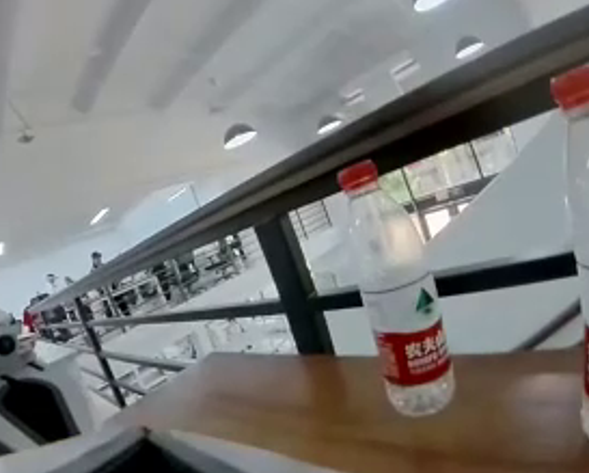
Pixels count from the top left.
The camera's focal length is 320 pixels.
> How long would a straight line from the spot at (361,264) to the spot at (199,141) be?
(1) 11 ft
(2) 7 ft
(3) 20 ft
3
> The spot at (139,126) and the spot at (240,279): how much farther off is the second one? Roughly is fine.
4 ft
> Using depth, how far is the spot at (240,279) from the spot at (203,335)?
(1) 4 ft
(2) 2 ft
1
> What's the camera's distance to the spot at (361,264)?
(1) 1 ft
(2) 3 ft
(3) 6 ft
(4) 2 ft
1
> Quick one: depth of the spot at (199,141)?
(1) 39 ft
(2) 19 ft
2
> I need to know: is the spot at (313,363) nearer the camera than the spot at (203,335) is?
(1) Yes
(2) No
1
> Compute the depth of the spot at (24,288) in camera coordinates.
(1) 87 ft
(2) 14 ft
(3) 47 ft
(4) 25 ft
2
